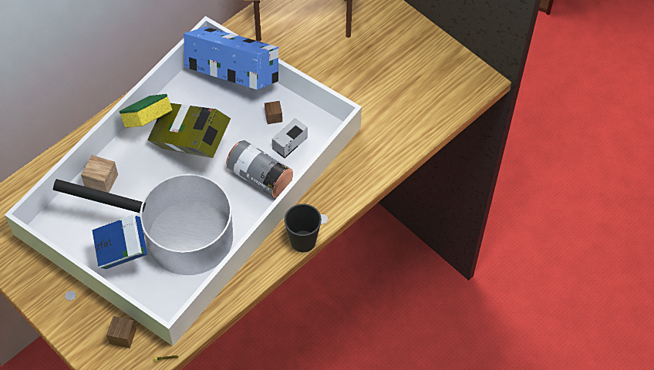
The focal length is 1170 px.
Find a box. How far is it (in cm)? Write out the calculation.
Pixel: (289, 138)
Endpoints: (275, 151), (304, 125)
Size in pixels = √((304 − 275)² + (151 − 125)²) = 39 px
Real size ≈ 7.8 cm
Distance = focal length × real size / size in pixels = 1170 × 7.8 / 39 = 234.0 cm
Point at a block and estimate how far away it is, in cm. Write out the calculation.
Pixel: (99, 173)
Endpoints: (84, 169), (115, 178)
Size in pixels = √((115 − 84)² + (178 − 169)²) = 32 px
Real size ≈ 6.3 cm
Distance = focal length × real size / size in pixels = 1170 × 6.3 / 32 = 230.3 cm
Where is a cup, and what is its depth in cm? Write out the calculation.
Pixel: (302, 227)
Endpoints: (295, 249), (306, 204)
Size in pixels = √((306 − 295)² + (249 − 204)²) = 46 px
Real size ≈ 8.8 cm
Distance = focal length × real size / size in pixels = 1170 × 8.8 / 46 = 223.8 cm
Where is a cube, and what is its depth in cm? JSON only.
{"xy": [273, 112], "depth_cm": 236.8}
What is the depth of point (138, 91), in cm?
235.6
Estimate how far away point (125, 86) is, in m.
2.660
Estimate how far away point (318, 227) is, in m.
2.169
